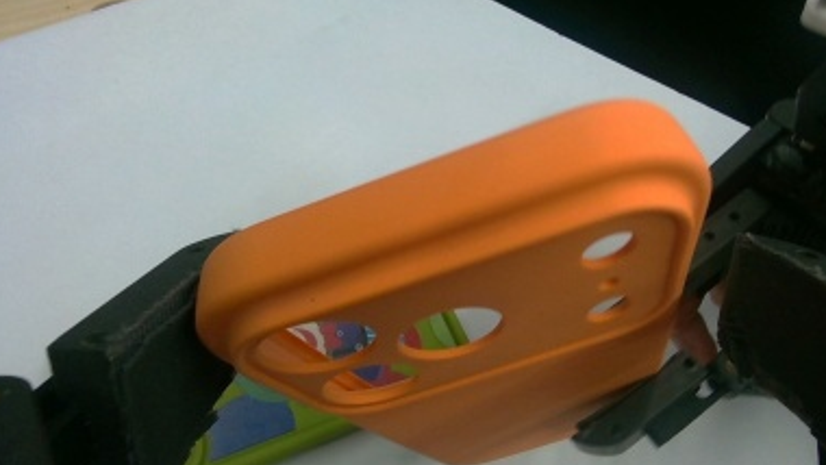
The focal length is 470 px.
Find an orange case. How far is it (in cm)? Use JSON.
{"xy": [472, 231], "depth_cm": 5.9}
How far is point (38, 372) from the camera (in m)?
0.173
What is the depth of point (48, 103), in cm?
25.3
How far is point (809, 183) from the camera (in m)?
0.135
